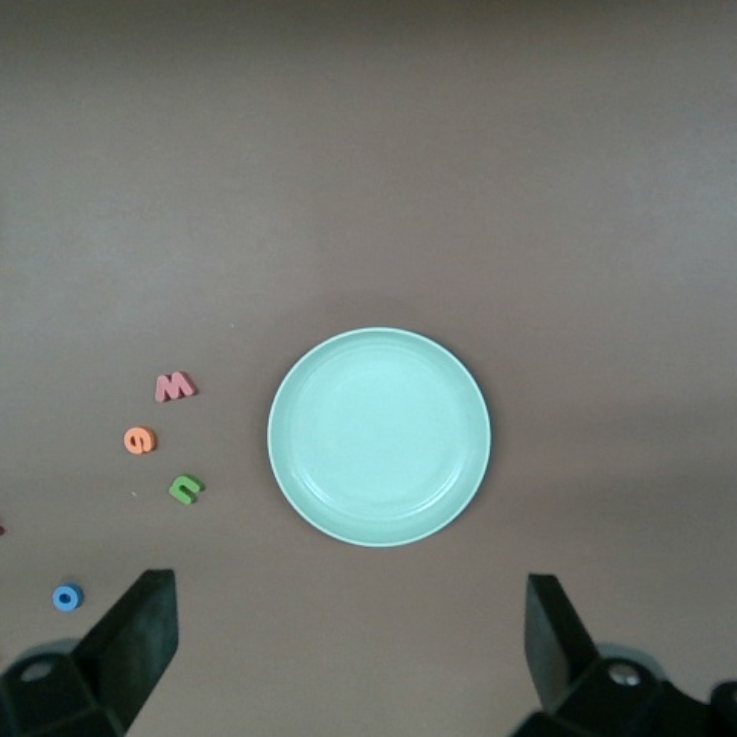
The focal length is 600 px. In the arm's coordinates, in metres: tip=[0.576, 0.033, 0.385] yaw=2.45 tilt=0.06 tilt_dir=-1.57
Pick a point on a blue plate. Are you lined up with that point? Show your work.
Blue plate: pixel (380, 423)
Spot straight below the gripper: (394, 405)
Gap right in the picture ≈ -0.014 m
Gap up in the picture ≈ -0.016 m
Picture right, in the arm's axes = (cos(yaw), sin(yaw)) = (cos(2.45), sin(2.45)) = (-0.770, 0.638)
Picture up, in the arm's axes = (-sin(yaw), cos(yaw)) = (-0.638, -0.770)
Move = gap right × picture right + gap up × picture up = -0.014 × (-0.770, 0.638) + (-0.016) × (-0.638, -0.770) = (0.021, 0.003) m
New position = tip + move = (0.576, 0.033) + (0.021, 0.003) = (0.597, 0.036) m
Distance to move = √(0.021² + 0.003²) = 0.021 m
Lined up (within 0.02 m)? 0.021 ≥ 0.02, so no
